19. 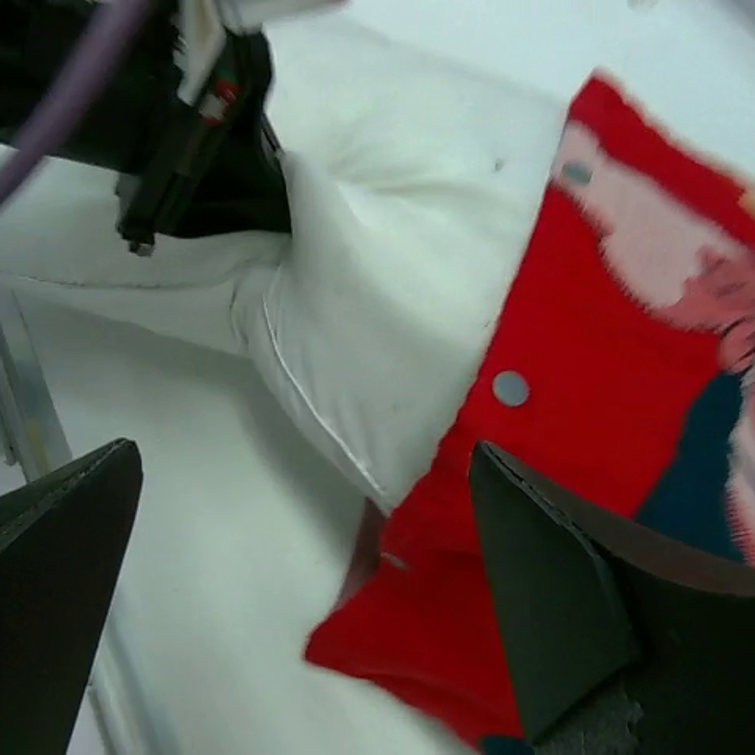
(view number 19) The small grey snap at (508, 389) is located 14.0 cm from the end effector's fingertips.
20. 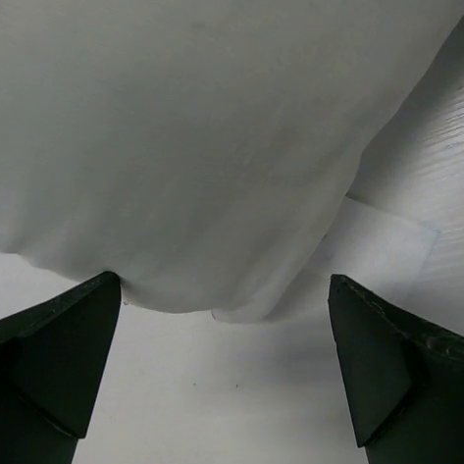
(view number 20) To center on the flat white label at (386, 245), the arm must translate right.
